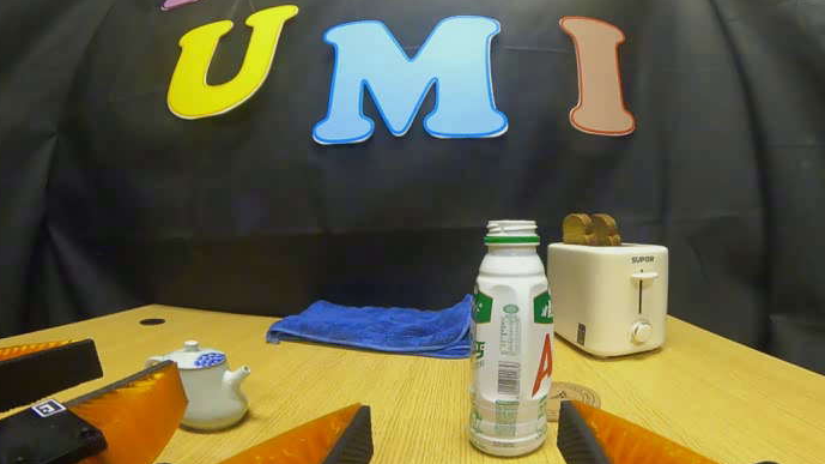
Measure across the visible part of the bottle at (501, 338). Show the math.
Actual size ≈ 5.4 cm
Opposite edges: (472, 338), (552, 339)
Apparent size = √((552 - 472)² + (339 - 338)²) = 80 px
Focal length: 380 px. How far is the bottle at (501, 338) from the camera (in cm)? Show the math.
Distance from the camera = focal length · actual size / apparent size = 380 · 5.4 / 80 = 25.6 cm
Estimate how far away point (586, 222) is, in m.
0.53
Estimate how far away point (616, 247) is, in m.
0.47
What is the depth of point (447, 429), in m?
0.29
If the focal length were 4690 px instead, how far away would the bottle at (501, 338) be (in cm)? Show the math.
Distance from the camera = focal length · actual size / apparent size = 4690 · 5.4 / 80 = 316.6 cm
